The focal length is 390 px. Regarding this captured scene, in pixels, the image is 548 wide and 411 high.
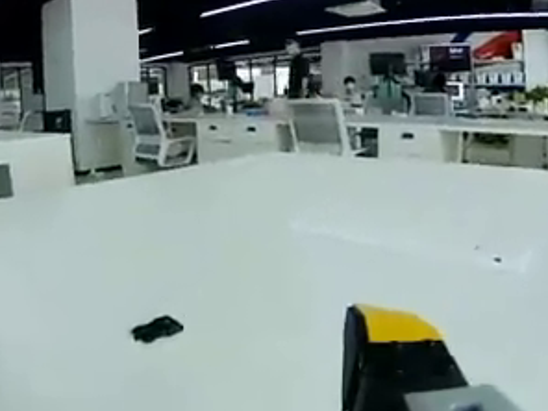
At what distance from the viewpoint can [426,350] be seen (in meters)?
0.096

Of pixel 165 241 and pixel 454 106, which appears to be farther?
pixel 454 106

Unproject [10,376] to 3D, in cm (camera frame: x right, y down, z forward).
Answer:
(-14.5, 11.1, 17.9)

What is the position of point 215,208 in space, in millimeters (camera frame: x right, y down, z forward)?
(-86, 4, 577)

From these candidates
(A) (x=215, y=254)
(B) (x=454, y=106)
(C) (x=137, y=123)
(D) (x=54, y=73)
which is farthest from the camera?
(D) (x=54, y=73)

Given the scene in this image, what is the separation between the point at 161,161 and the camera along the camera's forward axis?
3414 mm

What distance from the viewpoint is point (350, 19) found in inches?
177.75

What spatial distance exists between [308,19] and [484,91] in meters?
2.379

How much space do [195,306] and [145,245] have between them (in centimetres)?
15.1

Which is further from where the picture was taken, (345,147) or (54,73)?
(54,73)

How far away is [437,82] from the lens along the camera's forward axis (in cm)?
417.9

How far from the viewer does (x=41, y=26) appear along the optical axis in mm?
4358

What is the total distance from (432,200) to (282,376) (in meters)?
0.461

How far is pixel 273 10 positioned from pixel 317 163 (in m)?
4.353

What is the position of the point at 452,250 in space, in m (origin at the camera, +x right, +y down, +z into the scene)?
(0.199, 0.054, 0.396)

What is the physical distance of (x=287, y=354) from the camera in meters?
0.241

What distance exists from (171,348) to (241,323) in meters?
0.057

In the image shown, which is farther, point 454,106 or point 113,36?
point 113,36

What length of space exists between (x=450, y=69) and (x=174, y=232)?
15.370ft

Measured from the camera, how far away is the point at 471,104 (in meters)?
3.989

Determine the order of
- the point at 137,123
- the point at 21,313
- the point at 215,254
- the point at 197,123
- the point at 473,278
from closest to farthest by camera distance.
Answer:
the point at 21,313
the point at 473,278
the point at 215,254
the point at 197,123
the point at 137,123

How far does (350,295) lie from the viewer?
12.56 inches

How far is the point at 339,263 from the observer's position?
38.2cm
